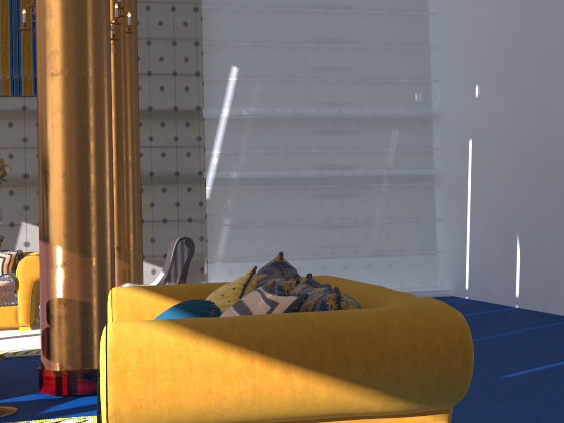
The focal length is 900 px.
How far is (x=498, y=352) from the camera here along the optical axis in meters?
7.26

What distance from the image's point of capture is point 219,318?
2.43 meters

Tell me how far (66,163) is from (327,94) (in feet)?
23.6

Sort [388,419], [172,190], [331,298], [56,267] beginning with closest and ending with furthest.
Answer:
1. [388,419]
2. [331,298]
3. [56,267]
4. [172,190]

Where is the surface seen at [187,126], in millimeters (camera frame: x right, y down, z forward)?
(-1296, -1174, 12480)

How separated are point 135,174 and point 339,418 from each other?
840 centimetres

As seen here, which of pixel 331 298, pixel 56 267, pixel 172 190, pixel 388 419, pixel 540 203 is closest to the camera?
pixel 388 419

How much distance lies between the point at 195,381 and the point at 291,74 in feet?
34.8

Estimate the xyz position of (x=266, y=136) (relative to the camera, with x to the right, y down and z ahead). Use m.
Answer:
(-0.22, -1.04, 12.54)

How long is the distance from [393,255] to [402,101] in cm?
224

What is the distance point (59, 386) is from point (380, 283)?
294 inches

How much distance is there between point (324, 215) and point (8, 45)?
15.7 ft

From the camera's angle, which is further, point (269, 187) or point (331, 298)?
point (269, 187)

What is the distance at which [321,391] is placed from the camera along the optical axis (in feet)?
7.74

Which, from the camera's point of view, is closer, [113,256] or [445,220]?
[113,256]

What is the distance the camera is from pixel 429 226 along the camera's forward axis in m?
13.0

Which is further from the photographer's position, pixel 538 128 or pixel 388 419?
pixel 538 128

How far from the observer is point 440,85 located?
13.0 meters

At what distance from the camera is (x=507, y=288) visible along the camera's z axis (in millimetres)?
11062

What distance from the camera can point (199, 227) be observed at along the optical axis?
12.5m

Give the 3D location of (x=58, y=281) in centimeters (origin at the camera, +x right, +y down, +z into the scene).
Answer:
(-146, 45, 597)

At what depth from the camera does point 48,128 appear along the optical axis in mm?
6009

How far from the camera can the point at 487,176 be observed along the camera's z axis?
11544 millimetres
